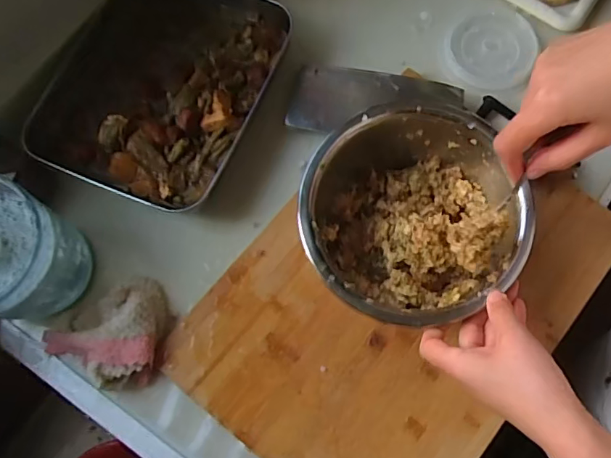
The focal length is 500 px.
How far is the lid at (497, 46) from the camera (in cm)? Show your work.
Opposite edges: (444, 50), (539, 50)
Actual size ~ 10.9 cm
Size in the image = 539 - 444 = 95 px
Distance = focal length * actual size / size in the image = 500 * 10.9 / 95 = 57.4 cm
